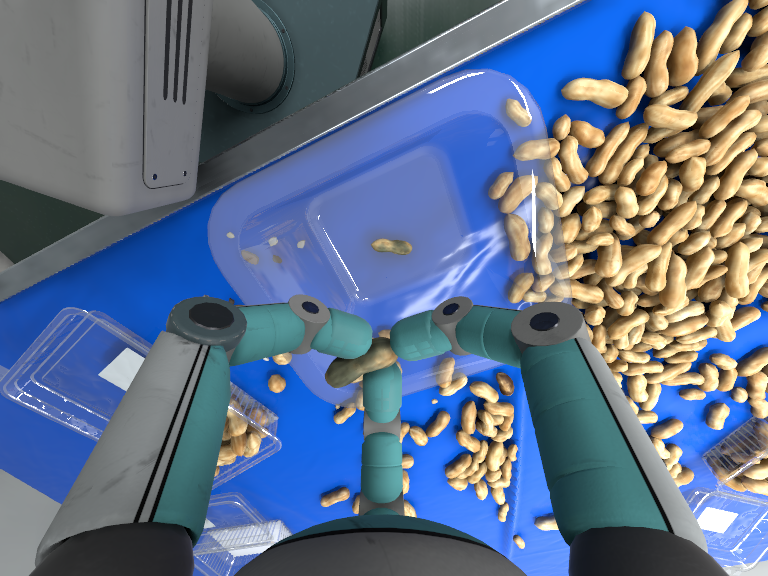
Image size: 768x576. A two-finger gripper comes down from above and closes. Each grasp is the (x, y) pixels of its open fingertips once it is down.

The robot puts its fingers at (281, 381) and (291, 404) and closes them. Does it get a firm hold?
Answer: No

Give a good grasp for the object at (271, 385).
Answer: [[267, 392], [289, 363]]

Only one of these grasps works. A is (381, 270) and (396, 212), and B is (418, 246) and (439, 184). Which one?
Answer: A

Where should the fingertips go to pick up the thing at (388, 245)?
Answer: [[388, 259], [395, 226]]

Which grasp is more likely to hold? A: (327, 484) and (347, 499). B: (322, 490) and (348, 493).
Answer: A

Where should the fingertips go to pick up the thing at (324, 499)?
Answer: [[316, 500], [354, 485]]

